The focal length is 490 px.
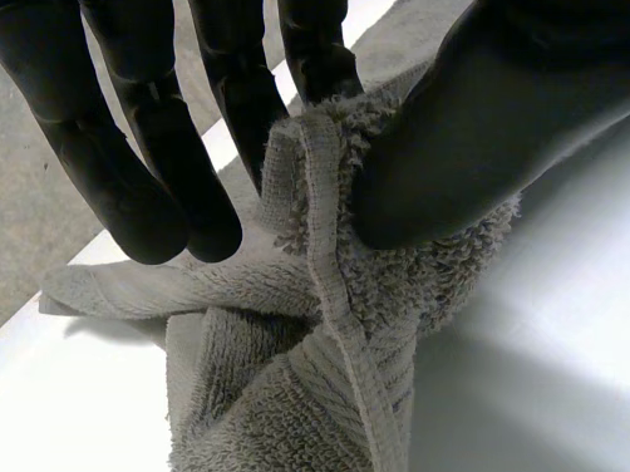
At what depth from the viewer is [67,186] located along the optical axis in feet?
1.94

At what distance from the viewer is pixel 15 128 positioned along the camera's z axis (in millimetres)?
552

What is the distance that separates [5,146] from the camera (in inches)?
21.63

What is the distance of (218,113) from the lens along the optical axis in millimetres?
672

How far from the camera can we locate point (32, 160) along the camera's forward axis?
1.856 feet

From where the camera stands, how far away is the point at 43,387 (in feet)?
1.42

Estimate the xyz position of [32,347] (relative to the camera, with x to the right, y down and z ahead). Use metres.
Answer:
(-0.294, 0.115, 0.490)

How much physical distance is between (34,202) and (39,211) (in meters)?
0.01

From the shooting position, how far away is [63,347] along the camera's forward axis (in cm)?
45.5

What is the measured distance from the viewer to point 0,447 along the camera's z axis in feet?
1.32

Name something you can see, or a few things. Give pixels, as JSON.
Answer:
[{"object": "towel", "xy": [303, 461]}]

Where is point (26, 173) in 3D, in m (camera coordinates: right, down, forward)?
(-0.338, -0.073, 0.565)
